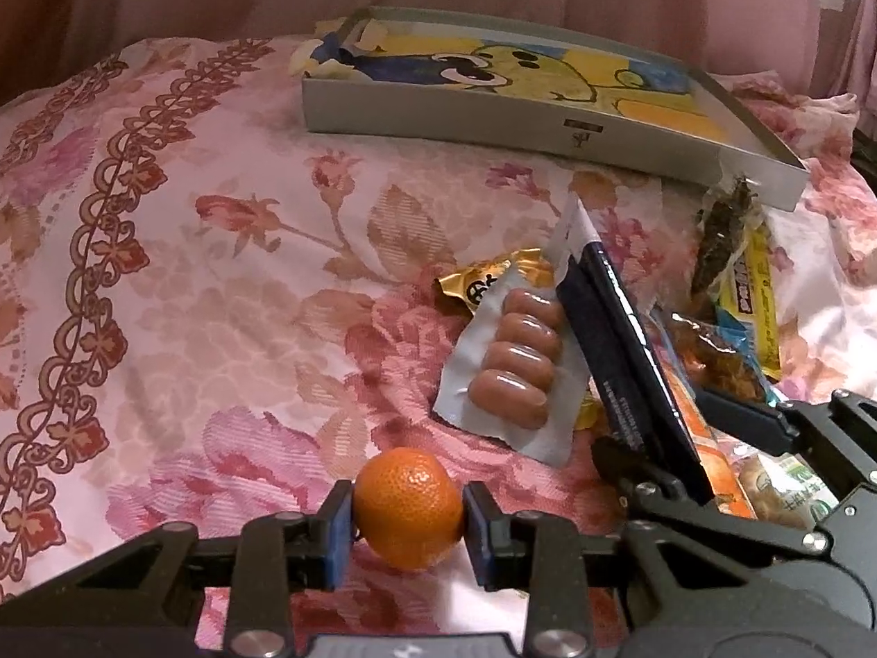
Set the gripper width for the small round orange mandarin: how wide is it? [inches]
1.2

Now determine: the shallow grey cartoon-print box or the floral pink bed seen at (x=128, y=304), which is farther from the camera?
shallow grey cartoon-print box

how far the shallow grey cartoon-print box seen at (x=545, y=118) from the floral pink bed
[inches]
9.9

